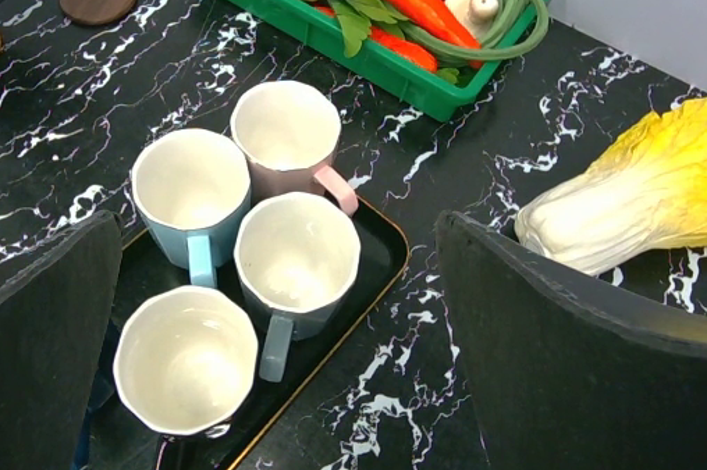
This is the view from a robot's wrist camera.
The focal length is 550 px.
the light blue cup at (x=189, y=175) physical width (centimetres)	7.9
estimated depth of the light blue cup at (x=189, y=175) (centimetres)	40.4
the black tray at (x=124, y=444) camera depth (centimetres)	38.9
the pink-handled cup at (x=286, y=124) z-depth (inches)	17.4
